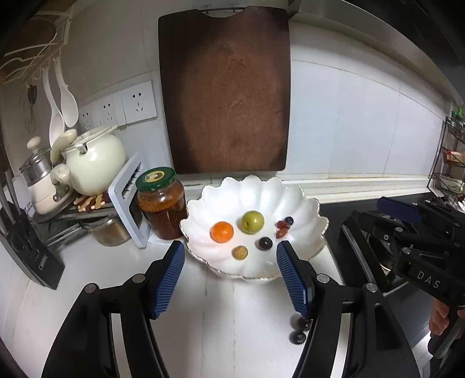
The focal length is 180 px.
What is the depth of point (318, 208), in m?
0.34
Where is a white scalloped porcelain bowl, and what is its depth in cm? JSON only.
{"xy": [308, 209], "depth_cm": 36.8}
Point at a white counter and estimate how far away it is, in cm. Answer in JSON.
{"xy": [227, 320], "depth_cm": 23.7}
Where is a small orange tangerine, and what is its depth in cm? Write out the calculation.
Position in the image: (221, 232)
Endpoints: (214, 240), (230, 223)
Span in pixels = √((230 − 214)² + (240 − 223)²) = 23 px
Real span ≈ 4.7 cm
Distance = focal length × real span ÷ span in pixels = 180 × 4.7 ÷ 23 = 36.8 cm
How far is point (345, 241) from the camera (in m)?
0.34
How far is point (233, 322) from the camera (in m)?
0.23
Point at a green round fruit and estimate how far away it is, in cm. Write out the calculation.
Position in the image: (253, 222)
Endpoints: (241, 222), (264, 222)
Span in pixels = 264 − 241 = 23 px
Real span ≈ 4.8 cm
Distance = focal length × real span ÷ span in pixels = 180 × 4.8 ÷ 23 = 37.6 cm
